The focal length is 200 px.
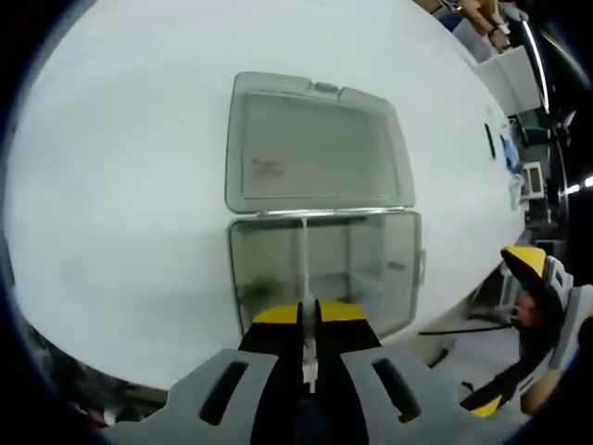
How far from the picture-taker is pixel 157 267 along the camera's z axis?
0.427ft

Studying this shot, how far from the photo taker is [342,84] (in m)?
0.19

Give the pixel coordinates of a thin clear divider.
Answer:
(304, 255)

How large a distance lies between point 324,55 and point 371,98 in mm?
92

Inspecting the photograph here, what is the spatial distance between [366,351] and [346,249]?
0.440 ft

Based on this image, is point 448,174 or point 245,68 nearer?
point 245,68

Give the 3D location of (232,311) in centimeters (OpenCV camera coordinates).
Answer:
(-6.4, 8.5, 15.1)

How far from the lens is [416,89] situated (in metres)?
0.24

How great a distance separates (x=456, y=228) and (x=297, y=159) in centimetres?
29.4

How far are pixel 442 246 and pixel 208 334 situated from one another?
1.062 feet

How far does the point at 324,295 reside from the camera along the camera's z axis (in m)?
0.18

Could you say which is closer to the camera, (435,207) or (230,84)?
(230,84)

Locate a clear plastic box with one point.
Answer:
[398,269]

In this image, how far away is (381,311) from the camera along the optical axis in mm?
200

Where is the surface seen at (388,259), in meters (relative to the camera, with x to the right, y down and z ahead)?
(0.094, 0.049, 0.205)

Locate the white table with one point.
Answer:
[120,204]

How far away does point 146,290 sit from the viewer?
12.4cm

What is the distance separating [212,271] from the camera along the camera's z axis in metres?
0.15

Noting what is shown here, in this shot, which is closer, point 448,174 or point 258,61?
point 258,61

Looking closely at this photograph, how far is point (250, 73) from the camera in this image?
12.7 centimetres
